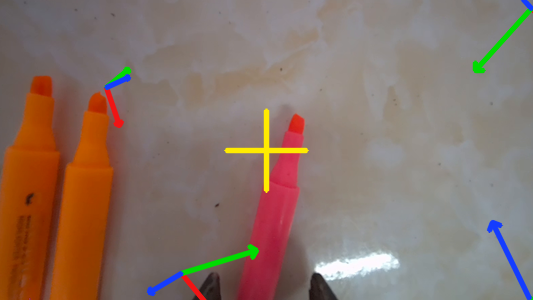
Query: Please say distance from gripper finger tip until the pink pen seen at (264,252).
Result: 0.015 m
